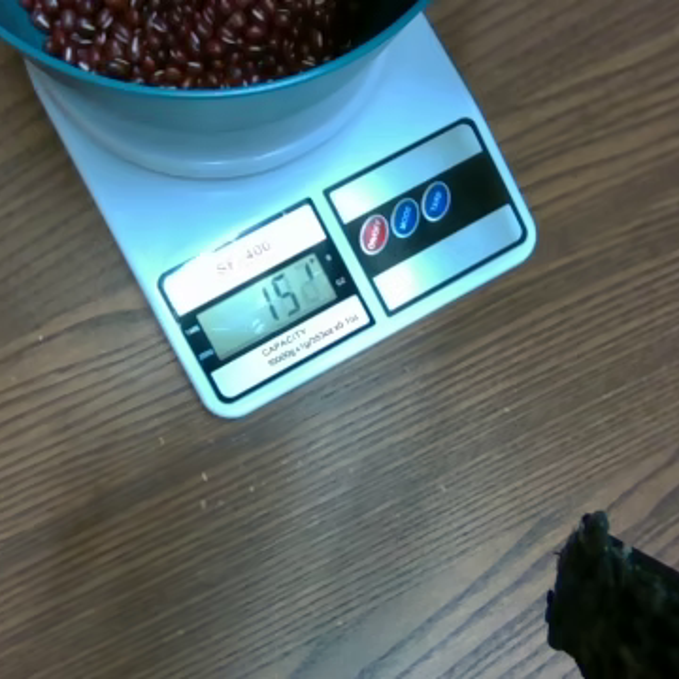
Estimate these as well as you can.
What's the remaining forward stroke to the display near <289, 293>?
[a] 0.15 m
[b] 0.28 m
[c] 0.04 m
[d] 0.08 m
a
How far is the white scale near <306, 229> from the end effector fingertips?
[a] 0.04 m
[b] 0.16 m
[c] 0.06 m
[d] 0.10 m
b
